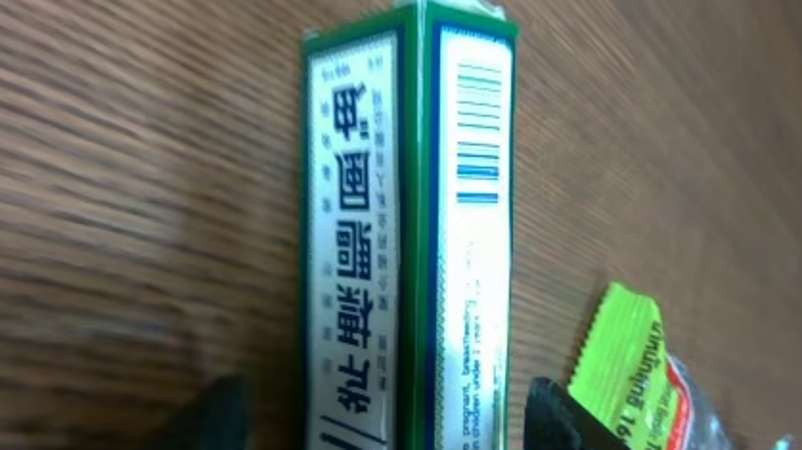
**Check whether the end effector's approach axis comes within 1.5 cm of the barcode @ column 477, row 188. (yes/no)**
No.

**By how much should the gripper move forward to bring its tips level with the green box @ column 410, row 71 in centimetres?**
1.4 cm.

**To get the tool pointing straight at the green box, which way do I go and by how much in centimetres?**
Right: 0.4 cm, then up: 4.8 cm.

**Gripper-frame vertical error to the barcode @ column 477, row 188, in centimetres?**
Up: 3.2 cm.

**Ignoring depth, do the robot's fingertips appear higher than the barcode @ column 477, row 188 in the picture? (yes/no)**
No.

